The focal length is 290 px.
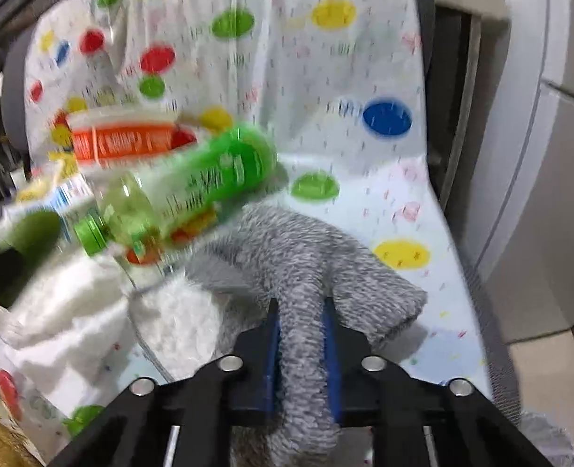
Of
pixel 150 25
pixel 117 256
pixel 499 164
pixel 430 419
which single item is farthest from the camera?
pixel 499 164

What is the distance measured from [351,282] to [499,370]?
11.5cm

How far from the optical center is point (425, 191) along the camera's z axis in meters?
0.273

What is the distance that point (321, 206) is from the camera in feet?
0.944

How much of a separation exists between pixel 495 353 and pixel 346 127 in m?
0.263

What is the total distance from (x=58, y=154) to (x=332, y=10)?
41.8 centimetres

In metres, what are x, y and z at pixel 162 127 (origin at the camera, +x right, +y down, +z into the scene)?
(-0.136, -0.114, 0.277)

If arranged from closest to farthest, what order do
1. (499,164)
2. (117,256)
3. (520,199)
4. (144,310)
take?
1. (144,310)
2. (117,256)
3. (520,199)
4. (499,164)

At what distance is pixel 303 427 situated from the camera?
7.3cm

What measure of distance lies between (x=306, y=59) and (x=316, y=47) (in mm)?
18

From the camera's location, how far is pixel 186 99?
0.320 metres

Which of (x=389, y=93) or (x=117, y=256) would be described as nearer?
(x=117, y=256)

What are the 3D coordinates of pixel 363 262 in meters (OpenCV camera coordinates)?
(0.038, 0.014, 0.138)

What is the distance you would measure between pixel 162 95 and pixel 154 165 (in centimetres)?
15.6

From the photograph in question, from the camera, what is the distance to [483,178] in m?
0.438

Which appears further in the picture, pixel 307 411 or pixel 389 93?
pixel 389 93

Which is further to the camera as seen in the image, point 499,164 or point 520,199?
point 499,164

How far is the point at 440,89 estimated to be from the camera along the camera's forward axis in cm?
43.2

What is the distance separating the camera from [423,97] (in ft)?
0.872

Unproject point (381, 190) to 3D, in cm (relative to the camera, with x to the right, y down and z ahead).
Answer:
(9.7, -4.5, 28.7)

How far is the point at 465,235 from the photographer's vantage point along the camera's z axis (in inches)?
20.00

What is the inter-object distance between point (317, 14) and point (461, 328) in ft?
1.090

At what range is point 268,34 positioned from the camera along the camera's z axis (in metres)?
0.273
